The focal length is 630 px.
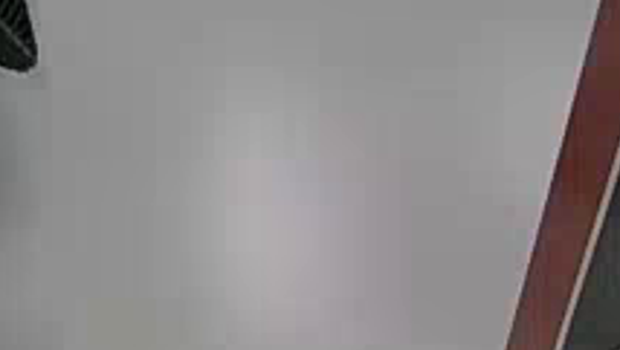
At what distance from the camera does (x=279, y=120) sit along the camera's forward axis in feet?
0.958

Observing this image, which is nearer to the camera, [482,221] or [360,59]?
[360,59]

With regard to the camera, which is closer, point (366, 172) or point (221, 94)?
point (221, 94)

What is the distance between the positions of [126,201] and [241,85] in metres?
0.069

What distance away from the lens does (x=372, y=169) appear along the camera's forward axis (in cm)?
34.8

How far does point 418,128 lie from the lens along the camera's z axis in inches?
14.24

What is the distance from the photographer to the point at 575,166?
8.730 feet

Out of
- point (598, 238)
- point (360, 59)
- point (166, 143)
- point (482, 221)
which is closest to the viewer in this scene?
point (166, 143)

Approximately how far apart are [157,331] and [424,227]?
0.188 meters

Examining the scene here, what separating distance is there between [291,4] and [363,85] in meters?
0.064

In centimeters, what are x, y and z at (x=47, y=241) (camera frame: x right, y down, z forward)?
(-10.1, 2.6, 23.7)

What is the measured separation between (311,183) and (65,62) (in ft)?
0.460

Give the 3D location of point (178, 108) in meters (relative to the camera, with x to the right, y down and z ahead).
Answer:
(-0.053, -0.027, 0.255)

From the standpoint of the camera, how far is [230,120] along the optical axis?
0.898ft

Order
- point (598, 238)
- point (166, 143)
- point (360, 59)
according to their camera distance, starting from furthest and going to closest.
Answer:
point (598, 238), point (360, 59), point (166, 143)

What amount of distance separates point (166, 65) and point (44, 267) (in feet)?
0.303

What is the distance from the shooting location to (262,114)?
0.285m

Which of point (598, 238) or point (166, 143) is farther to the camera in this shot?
point (598, 238)

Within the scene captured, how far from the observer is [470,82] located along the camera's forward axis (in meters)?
0.379

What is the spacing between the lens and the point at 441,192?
1.313 feet

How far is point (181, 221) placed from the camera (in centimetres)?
27.5

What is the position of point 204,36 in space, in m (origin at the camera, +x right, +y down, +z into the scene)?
(-0.042, -0.055, 0.251)

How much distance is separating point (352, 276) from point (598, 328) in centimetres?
368.8
